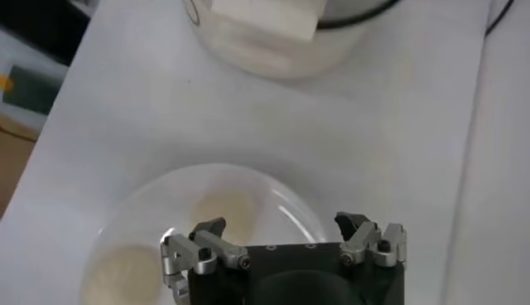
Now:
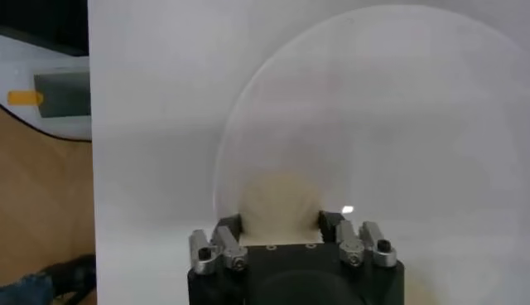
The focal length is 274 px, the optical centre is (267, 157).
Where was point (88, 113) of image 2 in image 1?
[48, 113]
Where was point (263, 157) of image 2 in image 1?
[137, 230]
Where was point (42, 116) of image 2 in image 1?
[3, 100]
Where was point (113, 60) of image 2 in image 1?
[61, 128]
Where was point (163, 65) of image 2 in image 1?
[95, 144]
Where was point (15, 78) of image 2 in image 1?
out of view
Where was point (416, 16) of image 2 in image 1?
[265, 175]
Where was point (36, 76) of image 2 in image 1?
[14, 66]
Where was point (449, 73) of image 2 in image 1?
[278, 215]
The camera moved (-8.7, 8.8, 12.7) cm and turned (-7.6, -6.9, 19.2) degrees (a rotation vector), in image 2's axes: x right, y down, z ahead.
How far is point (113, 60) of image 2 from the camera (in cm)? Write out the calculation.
Same point in image 1: (61, 128)
Lens distortion: small
Corrected for the turn = (61, 128) rotated by (7.6, 6.9, -19.2) degrees = (103, 155)
Shift in y = 155 - 60 = 95 px
Pixels from centre = 155 - 157 = -2 px
Depth = (focal length * move down - pixels from centre * move ahead) / shift = (274 * 8.8 - (-2) * 12.7) / 95 = (2411.2 - (-25.4)) / 95 = 2436.6 / 95 = 25.6 cm
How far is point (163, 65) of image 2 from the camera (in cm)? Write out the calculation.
Same point in image 1: (95, 144)
Lens distortion: small
Corrected for the turn = (95, 144) rotated by (7.6, 6.9, -19.2) degrees = (136, 159)
Shift in y = 159 - 65 = 94 px
Pixels from centre = 159 - 157 = 2 px
Depth = (focal length * move down - pixels from centre * move ahead) / shift = (274 * 8.8 - 2 * 12.7) / 94 = (2411.2 - 25.4) / 94 = 2385.8 / 94 = 25.4 cm
